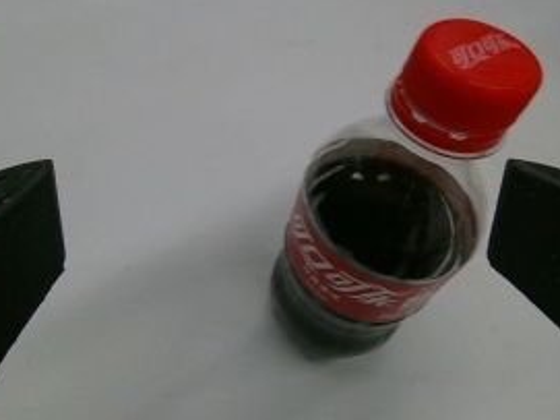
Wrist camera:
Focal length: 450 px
Sweeping your gaze down the frame from its upper edge, which would you notice first, the bottle at (387, 214) or the red cap at (463, 90)?
the red cap
If a horizontal line swept up the image from its bottom edge, which would it touch first, the red cap at (463, 90) or the bottle at (387, 214)?
the bottle
